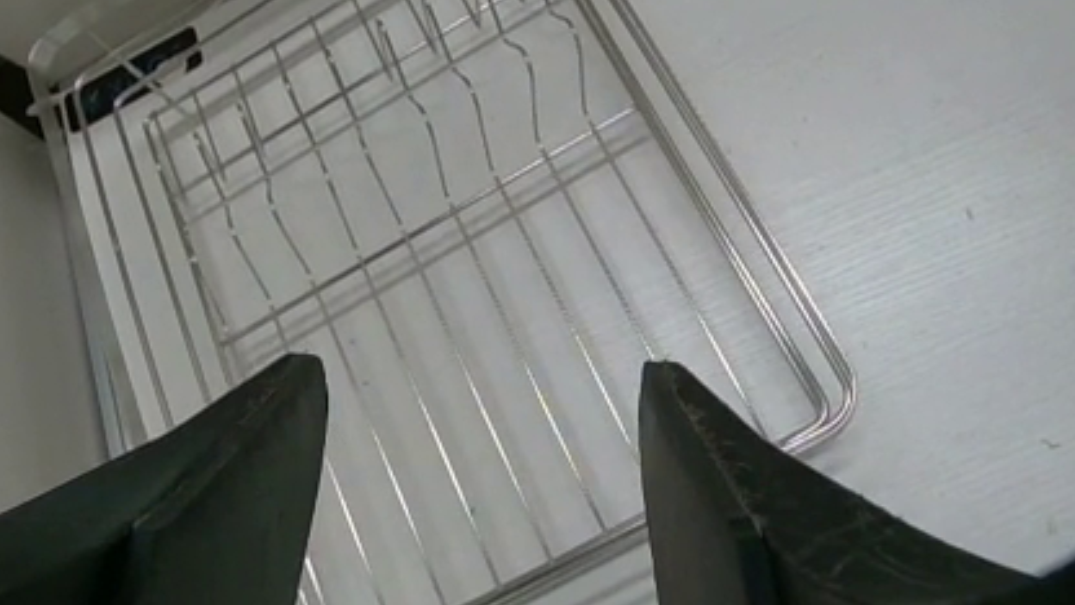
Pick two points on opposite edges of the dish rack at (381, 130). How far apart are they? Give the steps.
Real size ≈ 39.4 cm
Edge pixels: (119, 423), (676, 81)
Size in the image = √((676 - 119)² + (423 - 81)²) = 654 px
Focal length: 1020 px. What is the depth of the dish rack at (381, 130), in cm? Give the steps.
Distance = focal length · real size / size in the image = 1020 · 39.4 / 654 = 61.4 cm
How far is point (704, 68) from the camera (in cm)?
57.0
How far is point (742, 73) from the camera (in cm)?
56.2
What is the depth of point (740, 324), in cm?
52.1
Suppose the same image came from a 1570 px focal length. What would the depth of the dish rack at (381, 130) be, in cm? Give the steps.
Distance = focal length · real size / size in the image = 1570 · 39.4 / 654 = 94.6 cm
